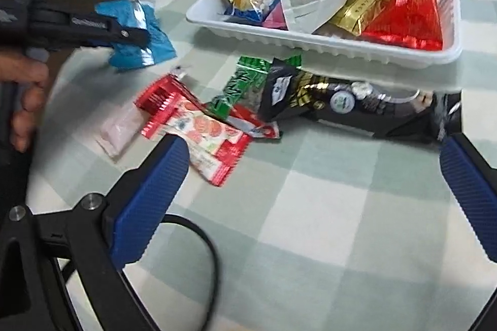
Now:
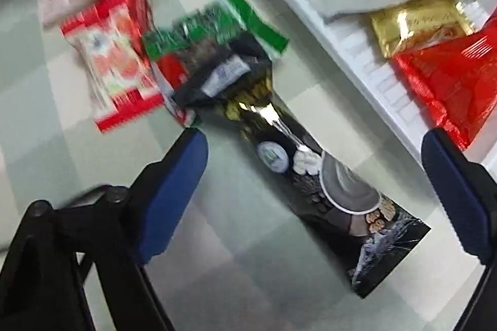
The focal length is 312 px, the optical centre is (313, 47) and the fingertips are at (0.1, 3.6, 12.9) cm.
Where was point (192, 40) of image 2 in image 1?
[242, 91]
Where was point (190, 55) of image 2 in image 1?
[246, 101]
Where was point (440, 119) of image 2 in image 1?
[415, 43]
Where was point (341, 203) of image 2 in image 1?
[397, 98]
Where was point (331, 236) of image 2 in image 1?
[409, 129]
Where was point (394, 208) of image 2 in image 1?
[429, 92]
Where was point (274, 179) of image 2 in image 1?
[352, 125]
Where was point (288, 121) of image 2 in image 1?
[336, 81]
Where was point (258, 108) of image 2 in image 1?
[315, 85]
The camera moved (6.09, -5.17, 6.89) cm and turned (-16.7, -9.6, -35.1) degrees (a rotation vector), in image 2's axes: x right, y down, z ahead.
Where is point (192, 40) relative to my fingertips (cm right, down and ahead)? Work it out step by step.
Same point in image 1: (242, 91)
Lens distortion: small
With the camera's turn undone = (242, 91) rotated by (16.7, 9.6, 35.1) degrees = (307, -28)
Disparity in x = 307 − 192 = 115 px
Pixels from centre = 307 − 313 = -6 px
Depth = (focal length × move right − pixels from centre × move ahead) / disparity = (312 × 6.09 − (-6) × 6.89) / 115 = (1900.08 − (-41.34)) / 115 = 1941.42 / 115 = 16.9 cm
Right of the camera ≈ -6.9 cm
Down from the camera ≈ -0.4 cm
Offset = (right, down, depth) − fingertips = (-6.9, -0.4, 16.9) − (0.1, 3.6, 12.9) = (-7.0, -4.0, 4.0) cm
Between the fingers? no
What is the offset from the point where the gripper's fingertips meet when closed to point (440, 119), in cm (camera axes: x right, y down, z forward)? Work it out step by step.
Same point in image 1: (415, 43)
Lens distortion: large, but it mostly cancels out here
With the camera's turn undone = (415, 43) rotated by (16.7, 9.6, 35.1) degrees = (486, 34)
Disparity in y = 34 − 119 = -85 px
Pixels from centre = 34 − 47 = -13 px
Depth = (focal length × move down − pixels from centre × move ahead) / disparity = (312 × (-5.17) − (-13) × 6.89) / (-85) = (-1613.04 − (-89.57)) / (-85) = -1523.47 / (-85) = 17.9 cm
Right of the camera ≈ 8.0 cm
Down from the camera ≈ 4.5 cm
Offset = (right, down, depth) − fingertips = (8.0, 4.5, 17.9) − (0.1, 3.6, 12.9) = (7.9, 0.9, 5.0) cm
Between the fingers? no
